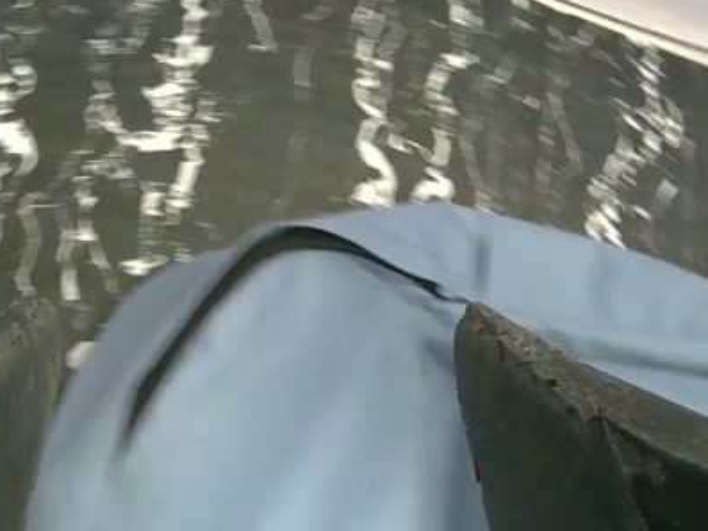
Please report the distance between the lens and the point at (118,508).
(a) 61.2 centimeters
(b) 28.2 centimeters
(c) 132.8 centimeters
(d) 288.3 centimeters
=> b
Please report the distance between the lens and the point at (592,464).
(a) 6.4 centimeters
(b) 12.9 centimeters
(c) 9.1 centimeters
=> c
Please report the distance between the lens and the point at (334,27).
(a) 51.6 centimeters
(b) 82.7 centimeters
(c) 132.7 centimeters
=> a
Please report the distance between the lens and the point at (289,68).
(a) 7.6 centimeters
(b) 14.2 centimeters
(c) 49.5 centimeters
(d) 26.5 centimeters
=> c
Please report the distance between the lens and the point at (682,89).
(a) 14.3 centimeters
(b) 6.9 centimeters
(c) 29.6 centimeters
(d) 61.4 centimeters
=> d
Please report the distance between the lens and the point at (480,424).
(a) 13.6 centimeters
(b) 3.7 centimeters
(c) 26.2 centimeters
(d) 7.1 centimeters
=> a
